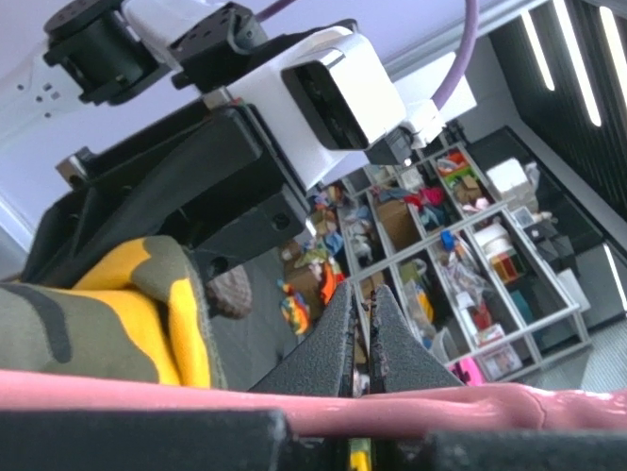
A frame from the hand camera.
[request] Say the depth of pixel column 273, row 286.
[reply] It's roughly 4.560m from the lens.
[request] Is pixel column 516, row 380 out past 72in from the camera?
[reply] yes
